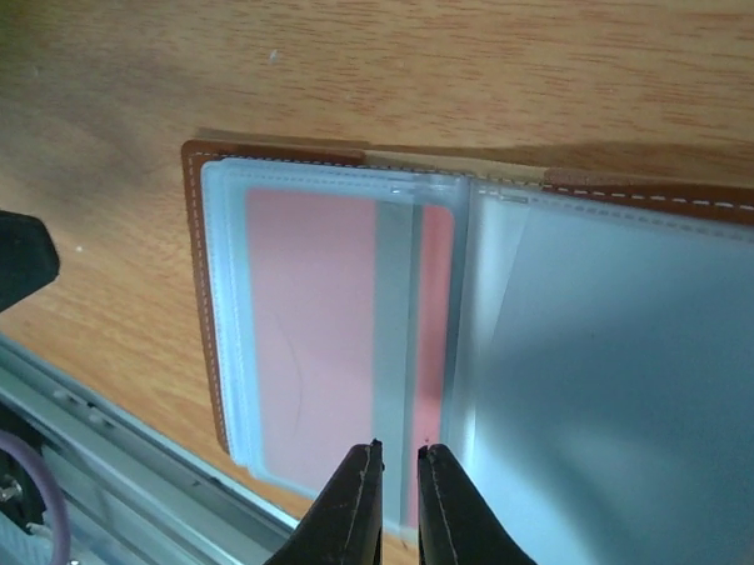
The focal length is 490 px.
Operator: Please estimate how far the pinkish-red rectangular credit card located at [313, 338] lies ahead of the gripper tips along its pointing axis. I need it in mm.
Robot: 35 millimeters from the fingertips.
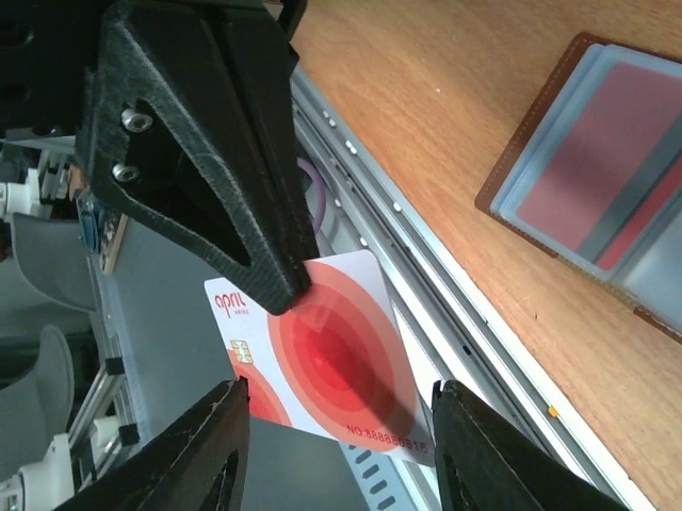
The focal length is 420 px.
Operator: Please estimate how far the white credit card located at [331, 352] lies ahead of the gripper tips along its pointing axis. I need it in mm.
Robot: 17 millimeters from the fingertips.
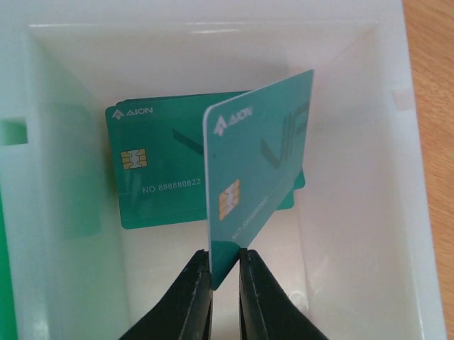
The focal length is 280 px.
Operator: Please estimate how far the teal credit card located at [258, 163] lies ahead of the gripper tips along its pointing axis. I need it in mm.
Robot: 14 millimeters from the fingertips.
